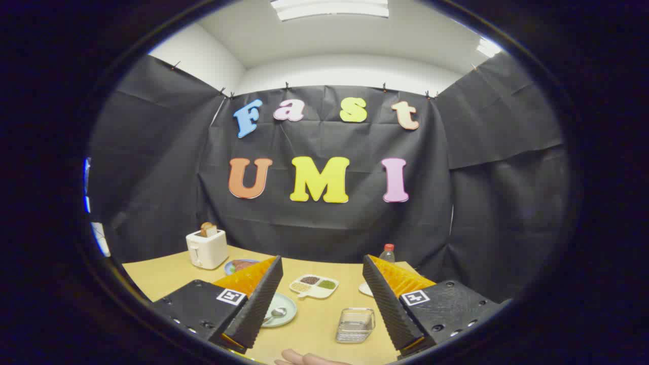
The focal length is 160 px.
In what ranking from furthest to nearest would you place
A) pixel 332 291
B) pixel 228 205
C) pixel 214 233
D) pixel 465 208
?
pixel 228 205 > pixel 465 208 > pixel 214 233 > pixel 332 291

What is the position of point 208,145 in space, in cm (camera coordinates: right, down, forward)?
(-93.0, -36.5, 96.0)

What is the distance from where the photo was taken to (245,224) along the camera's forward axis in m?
0.952

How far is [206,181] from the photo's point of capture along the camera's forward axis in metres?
0.935

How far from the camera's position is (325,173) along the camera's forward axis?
3.203ft

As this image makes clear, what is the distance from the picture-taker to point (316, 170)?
981 mm

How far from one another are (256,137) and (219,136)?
0.333 metres

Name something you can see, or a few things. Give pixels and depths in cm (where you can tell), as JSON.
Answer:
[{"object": "white toaster", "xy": [207, 249], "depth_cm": 45.4}, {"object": "plain yellow tabletop", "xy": [314, 325]}, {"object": "wire cutlery holder", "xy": [355, 325]}, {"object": "divided snack tray", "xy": [314, 286], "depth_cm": 49.8}, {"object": "bottle", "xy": [388, 254], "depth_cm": 47.7}]

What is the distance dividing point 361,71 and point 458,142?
3.372 feet

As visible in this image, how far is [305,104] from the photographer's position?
3.374 feet

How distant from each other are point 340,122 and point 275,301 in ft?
3.685

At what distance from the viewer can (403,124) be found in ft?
3.102

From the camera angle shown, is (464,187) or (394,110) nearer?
(464,187)

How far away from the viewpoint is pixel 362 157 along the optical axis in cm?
96.8

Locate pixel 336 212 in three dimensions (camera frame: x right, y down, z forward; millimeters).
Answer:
(43, 172, 949)

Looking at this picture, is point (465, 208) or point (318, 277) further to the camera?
point (465, 208)

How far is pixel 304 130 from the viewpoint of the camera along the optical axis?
3.291ft

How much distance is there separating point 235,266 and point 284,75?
1676 millimetres
